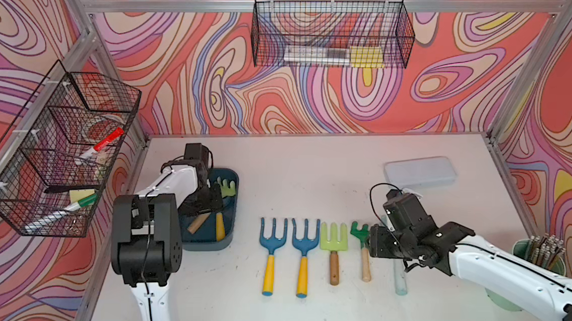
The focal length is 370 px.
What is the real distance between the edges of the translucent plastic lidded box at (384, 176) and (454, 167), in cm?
22.0
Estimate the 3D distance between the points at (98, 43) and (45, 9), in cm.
16.5
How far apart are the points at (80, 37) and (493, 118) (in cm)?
123.9
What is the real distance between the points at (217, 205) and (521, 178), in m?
0.912
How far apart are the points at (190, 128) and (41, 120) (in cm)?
52.6
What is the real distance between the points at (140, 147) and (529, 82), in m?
1.242
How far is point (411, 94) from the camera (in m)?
1.165
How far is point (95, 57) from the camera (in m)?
0.996
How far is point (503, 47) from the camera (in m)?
1.034
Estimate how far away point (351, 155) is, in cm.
126.3
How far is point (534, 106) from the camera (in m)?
1.063
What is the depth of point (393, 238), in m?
0.752
